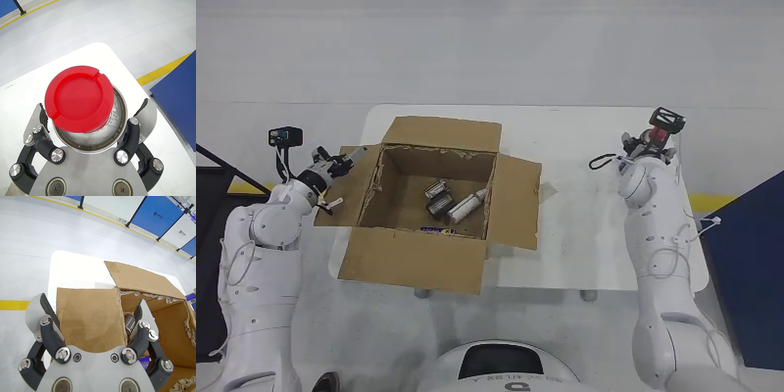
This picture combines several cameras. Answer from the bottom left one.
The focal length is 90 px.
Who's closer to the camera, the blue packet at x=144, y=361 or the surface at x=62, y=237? blue packet at x=144, y=361
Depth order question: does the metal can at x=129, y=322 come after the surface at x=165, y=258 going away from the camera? Nope
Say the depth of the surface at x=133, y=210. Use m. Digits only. 2.26
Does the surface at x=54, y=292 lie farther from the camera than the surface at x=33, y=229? Nope
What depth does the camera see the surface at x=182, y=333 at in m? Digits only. 0.30
